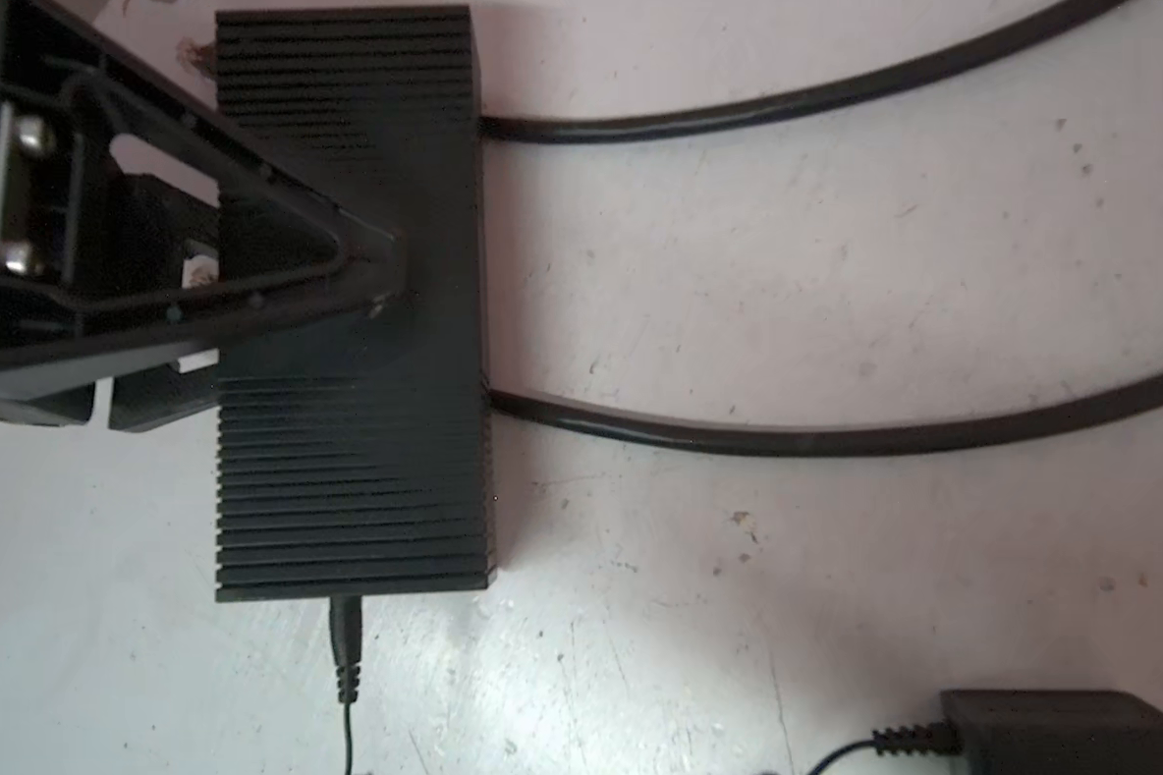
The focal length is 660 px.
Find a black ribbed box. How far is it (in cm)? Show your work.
Pixel: (355, 400)
Edges: (341, 11), (355, 593)
Apparent span = √((355 - 341)² + (593 - 11)²) = 582 px
True span ≈ 14.2 cm
Distance from the camera = focal length · true span / apparent span = 660 · 14.2 / 582 = 16.1 cm
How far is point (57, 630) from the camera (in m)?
0.25
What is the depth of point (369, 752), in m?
0.20
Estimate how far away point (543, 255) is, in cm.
19.1
